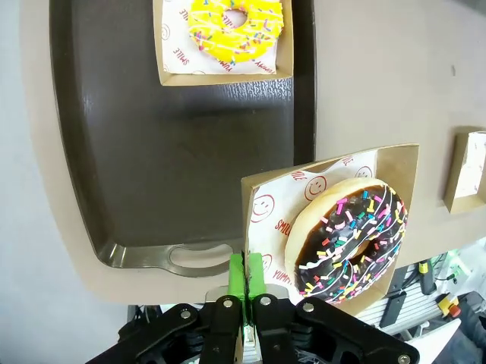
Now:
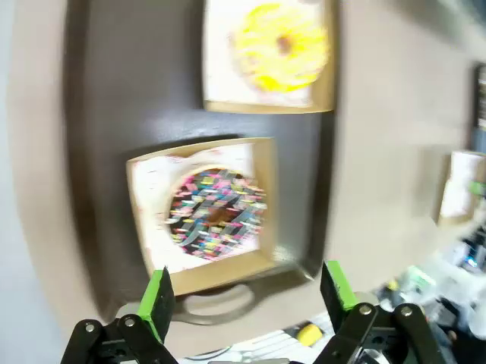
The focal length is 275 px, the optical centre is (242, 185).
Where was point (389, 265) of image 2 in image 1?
[402, 248]
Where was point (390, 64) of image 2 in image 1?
[400, 22]
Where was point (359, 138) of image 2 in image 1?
[356, 105]
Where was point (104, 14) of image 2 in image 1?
[85, 12]
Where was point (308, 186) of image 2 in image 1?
[290, 155]
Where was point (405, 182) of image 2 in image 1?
[425, 159]
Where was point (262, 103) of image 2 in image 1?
[227, 72]
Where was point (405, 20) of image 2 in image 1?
out of view
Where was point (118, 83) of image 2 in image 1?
[100, 67]
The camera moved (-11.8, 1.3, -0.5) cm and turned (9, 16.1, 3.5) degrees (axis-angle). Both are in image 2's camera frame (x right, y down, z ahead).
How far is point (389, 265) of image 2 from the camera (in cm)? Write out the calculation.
Same point in image 1: (402, 248)
Lens distortion: too large to triangulate
Estimated depth ≈ 46.6 cm
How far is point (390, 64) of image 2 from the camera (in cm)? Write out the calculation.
Same point in image 1: (400, 22)
Lens distortion: too large to triangulate
Estimated depth ≈ 34.3 cm
